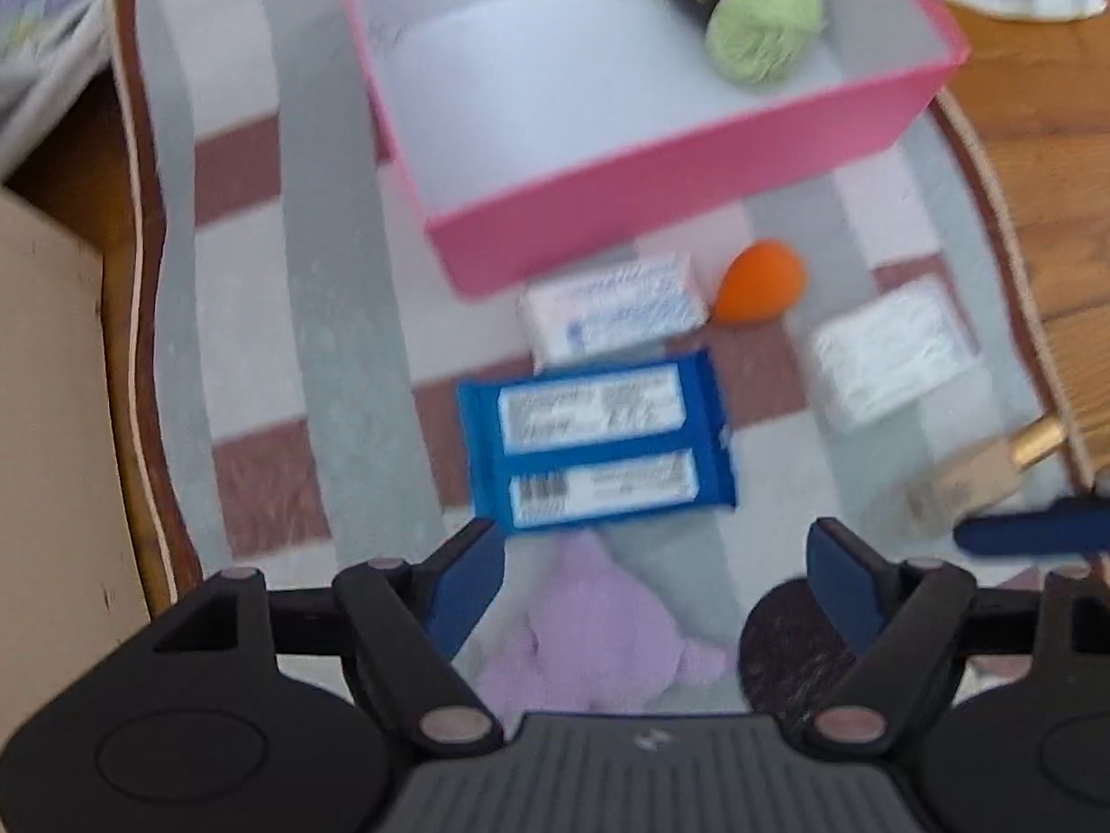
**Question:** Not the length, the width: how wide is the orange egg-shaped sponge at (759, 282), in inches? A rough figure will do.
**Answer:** I'd put it at 2 inches.

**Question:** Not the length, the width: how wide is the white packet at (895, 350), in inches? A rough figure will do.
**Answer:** I'd put it at 2 inches.

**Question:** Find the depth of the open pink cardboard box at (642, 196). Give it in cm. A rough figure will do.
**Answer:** I'd say 31 centimetres.

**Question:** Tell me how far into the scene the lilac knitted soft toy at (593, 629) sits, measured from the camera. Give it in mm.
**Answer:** 298 millimetres, roughly.

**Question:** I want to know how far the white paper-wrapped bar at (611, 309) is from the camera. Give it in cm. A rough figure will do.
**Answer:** I'd estimate 34 centimetres.

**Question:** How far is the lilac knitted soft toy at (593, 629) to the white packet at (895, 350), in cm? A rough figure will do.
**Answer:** About 21 centimetres, straight-line.

